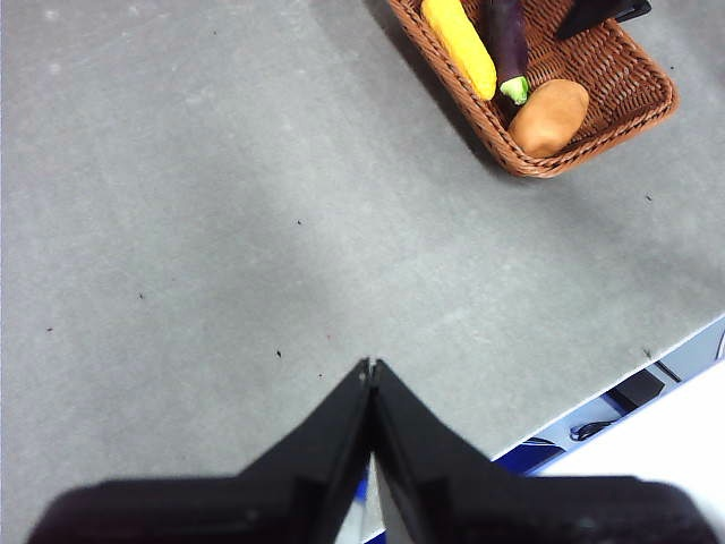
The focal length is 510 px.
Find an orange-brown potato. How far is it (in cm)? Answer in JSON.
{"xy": [549, 117], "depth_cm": 46.3}
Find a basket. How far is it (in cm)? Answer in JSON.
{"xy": [600, 138], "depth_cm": 42.9}
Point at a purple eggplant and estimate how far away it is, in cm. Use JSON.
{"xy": [509, 39], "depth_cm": 50.0}
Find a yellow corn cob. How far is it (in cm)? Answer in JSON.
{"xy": [459, 43], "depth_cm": 49.1}
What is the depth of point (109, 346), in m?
0.41
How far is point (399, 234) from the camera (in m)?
0.47
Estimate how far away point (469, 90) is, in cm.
46.2
